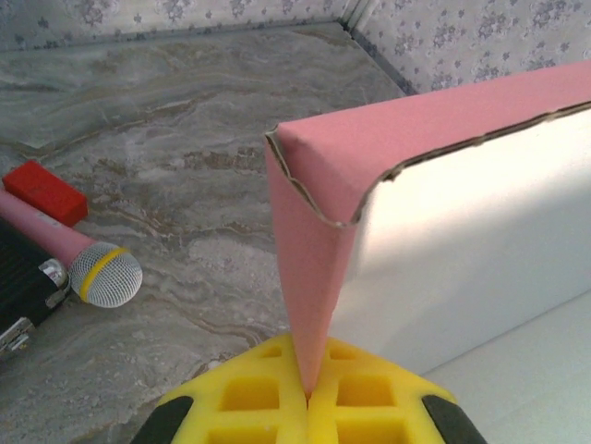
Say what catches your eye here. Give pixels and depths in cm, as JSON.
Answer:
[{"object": "microphone", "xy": [91, 267], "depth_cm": 28.0}]

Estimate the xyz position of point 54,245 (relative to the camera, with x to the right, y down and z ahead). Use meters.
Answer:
(-0.198, 0.019, 0.290)

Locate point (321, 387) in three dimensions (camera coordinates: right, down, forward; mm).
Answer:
(4, 30, 66)

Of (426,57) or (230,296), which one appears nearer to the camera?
(230,296)

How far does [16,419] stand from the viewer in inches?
10.08

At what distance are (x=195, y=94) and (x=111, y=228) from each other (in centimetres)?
22.8

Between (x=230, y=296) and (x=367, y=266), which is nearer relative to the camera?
(x=367, y=266)

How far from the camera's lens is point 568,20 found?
22.38 inches

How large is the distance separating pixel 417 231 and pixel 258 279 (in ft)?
1.005

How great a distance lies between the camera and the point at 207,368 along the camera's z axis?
323mm

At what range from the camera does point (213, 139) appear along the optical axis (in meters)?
0.461

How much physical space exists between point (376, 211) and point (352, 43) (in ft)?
2.466

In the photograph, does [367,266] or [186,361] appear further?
[186,361]

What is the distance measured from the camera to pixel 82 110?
40.5 cm

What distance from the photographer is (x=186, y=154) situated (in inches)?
17.02

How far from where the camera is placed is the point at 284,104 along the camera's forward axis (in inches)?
21.76

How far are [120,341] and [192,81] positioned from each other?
35.2cm

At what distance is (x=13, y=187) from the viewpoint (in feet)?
1.008
